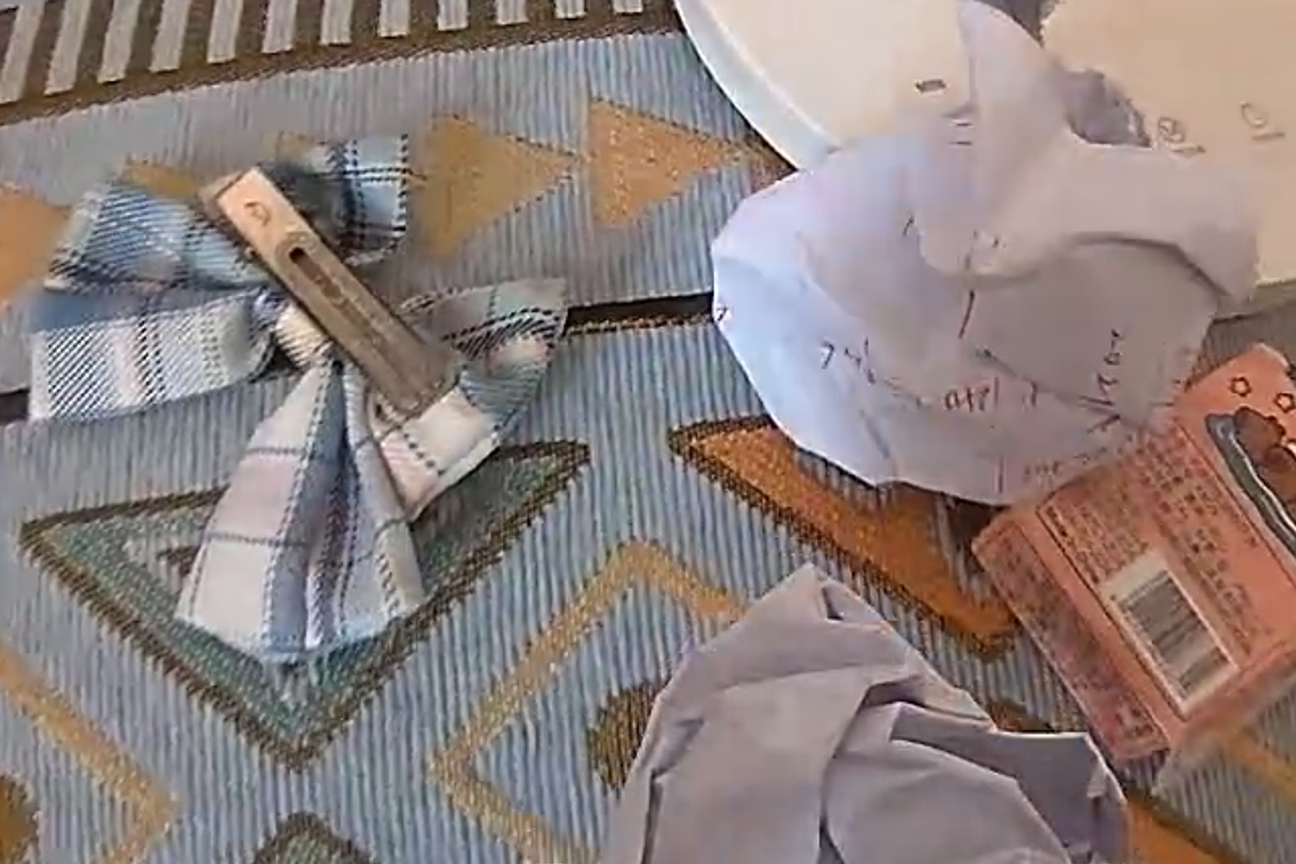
Which way, right or left in the camera's view, would the white paper ball move if kicked on the side turned away from the plaid bow clip?
=> Left.
So that the arms' paths don't cross, which object should the right-hand arm in the image handle, the white paper ball or the plaid bow clip?
=> The white paper ball.
Would a person facing the camera need to reach to their left to get the pink box at (x=1181, y=544)?
=> Yes.
